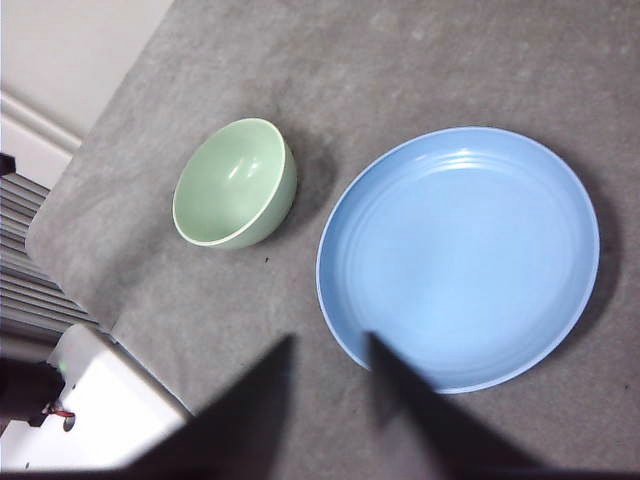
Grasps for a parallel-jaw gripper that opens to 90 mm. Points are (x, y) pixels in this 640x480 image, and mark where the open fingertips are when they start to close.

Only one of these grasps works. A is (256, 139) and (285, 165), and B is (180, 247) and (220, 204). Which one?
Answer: B

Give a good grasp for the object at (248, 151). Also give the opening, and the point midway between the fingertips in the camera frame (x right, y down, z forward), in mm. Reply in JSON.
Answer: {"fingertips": [[253, 175], [287, 128]], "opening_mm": 59, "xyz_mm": [-58, -87, 453]}

